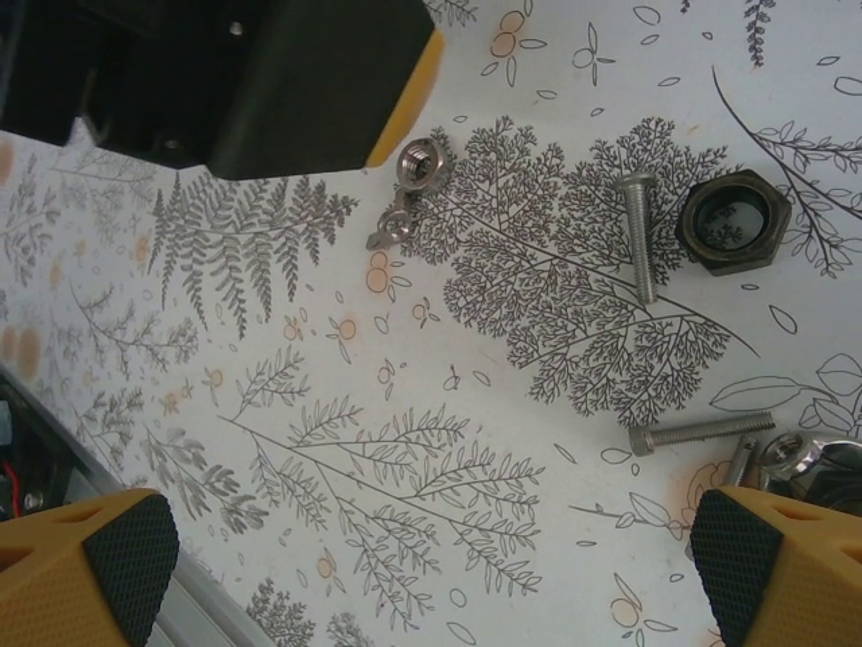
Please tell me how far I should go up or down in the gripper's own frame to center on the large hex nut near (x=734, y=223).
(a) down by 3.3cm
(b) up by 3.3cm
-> b
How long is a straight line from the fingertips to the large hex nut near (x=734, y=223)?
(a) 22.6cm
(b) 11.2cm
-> b
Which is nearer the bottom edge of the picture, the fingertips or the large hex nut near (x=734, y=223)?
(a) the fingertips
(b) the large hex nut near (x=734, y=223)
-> a
